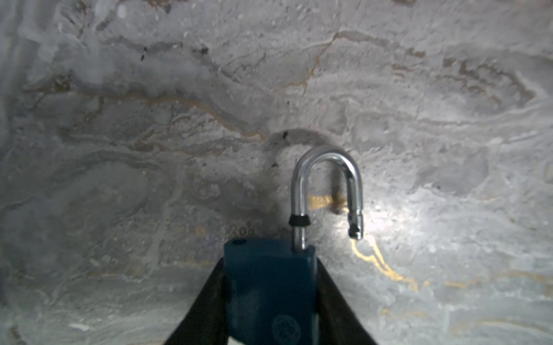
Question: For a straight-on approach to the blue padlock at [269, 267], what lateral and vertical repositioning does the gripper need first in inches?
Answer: 0.0 in to the left, 0.8 in up.

